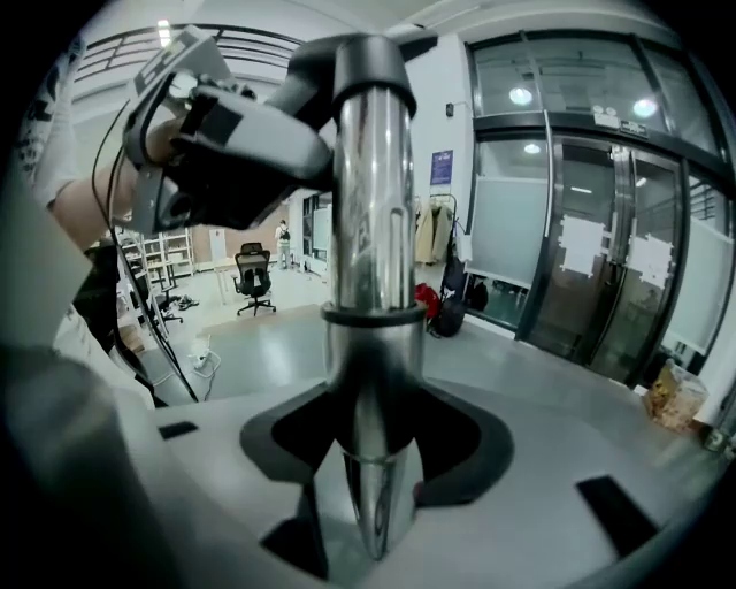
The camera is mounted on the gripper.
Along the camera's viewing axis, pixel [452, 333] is 1.85 meters out.
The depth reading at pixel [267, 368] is 1.22 meters.
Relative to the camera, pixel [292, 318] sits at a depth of 2.18 meters.
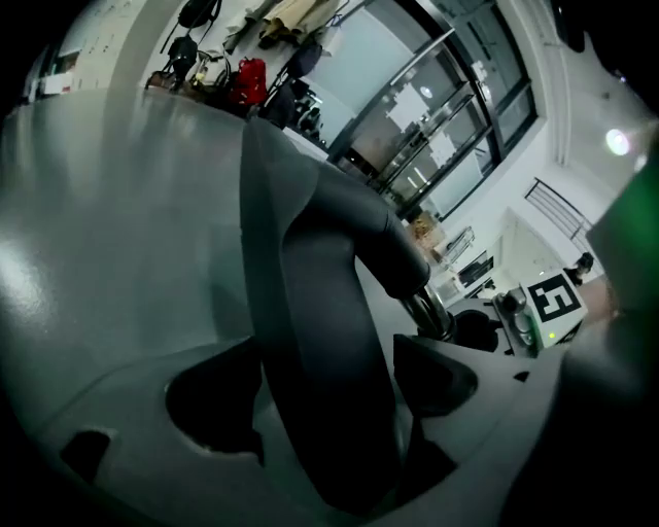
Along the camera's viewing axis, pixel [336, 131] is 1.64 meters out.
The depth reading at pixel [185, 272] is 0.14 meters.
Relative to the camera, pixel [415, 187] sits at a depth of 2.37 meters.
